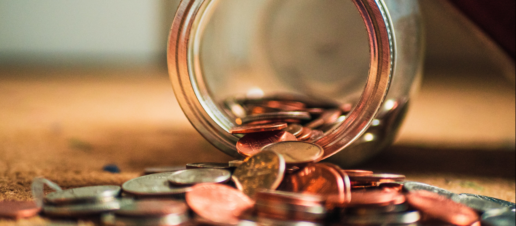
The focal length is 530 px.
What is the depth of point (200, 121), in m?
0.19
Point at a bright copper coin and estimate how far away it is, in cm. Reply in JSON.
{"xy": [316, 182], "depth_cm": 15.0}
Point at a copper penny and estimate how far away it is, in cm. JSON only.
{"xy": [151, 207], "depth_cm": 13.7}
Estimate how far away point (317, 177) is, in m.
0.15
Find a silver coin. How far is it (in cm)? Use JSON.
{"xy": [81, 208], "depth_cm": 14.1}
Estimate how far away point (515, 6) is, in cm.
18.7
